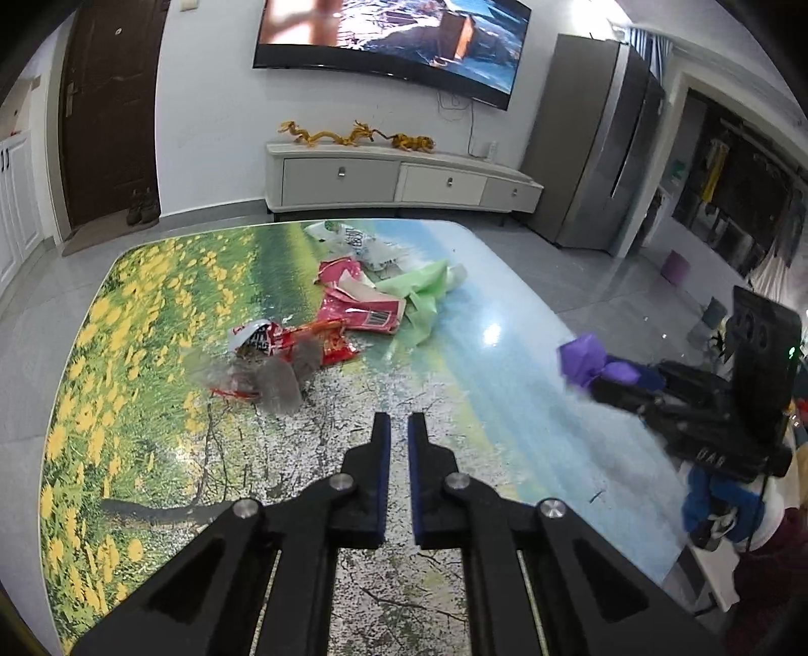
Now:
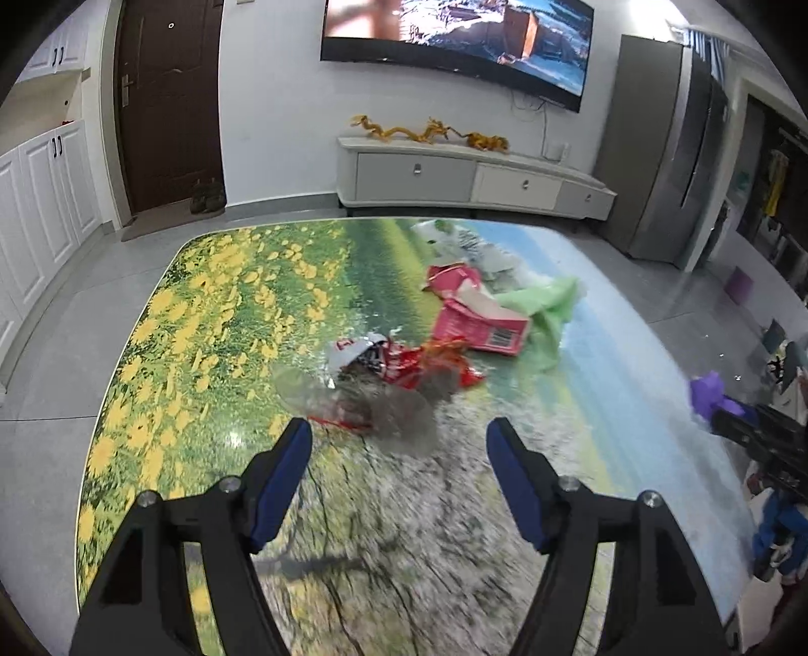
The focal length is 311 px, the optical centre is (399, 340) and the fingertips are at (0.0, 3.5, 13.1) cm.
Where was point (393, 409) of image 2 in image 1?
[272, 379]
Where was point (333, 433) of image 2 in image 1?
[231, 402]
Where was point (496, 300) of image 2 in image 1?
[376, 286]
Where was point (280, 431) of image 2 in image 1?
[191, 404]
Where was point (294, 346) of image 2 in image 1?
[204, 337]
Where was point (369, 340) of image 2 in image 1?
[256, 325]
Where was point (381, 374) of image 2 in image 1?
[268, 353]
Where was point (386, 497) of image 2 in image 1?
[272, 452]
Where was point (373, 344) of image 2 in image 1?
[259, 328]
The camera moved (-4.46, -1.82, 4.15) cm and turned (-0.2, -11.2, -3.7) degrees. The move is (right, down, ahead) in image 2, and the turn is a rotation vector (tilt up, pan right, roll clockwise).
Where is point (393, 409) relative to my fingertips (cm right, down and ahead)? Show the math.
Same point in image 1: (272, 379)
Lens distortion: too large to triangulate
Estimated depth ≈ 19.5 cm
Right of the camera = (x - centre x) × depth / focal length = (393 - 399) × 19.5 / 311 = -0.4 cm
Down from the camera = (y - centre y) × depth / focal length = (409 - 340) × 19.5 / 311 = 4.3 cm
From the fingertips = (right, down, depth) - fingertips = (-0.4, 4.3, 19.5) - (0.0, 3.5, 13.1) = (-0.4, 0.8, 6.4) cm
Would the fingertips close on that exact spot? no
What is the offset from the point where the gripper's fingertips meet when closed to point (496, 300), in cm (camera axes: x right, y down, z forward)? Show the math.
Same point in image 1: (376, 286)
Lens distortion: too large to triangulate
Estimated depth ≈ 26.4 cm
Right of the camera ≈ 8.5 cm
Down from the camera ≈ -3.5 cm
From the fingertips = (right, down, depth) - fingertips = (8.5, -3.5, 26.4) - (0.0, 3.5, 13.1) = (8.5, -7.0, 13.3) cm
Would the fingertips close on that exact spot? no
